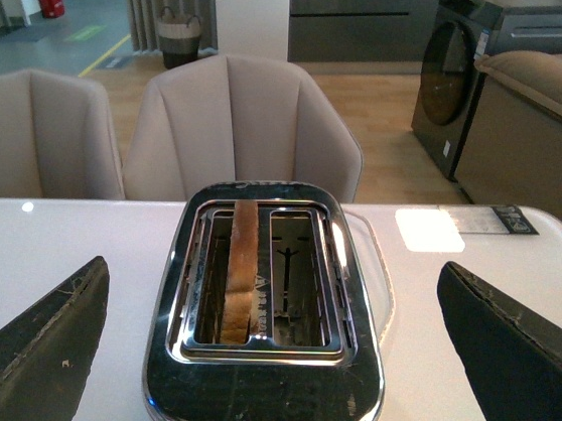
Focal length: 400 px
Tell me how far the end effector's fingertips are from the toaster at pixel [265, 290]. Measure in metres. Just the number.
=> 0.208
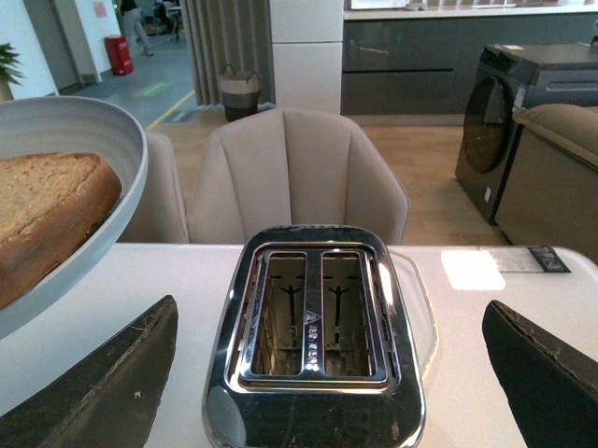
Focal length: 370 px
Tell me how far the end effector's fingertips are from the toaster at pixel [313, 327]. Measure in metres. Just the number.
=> 0.207
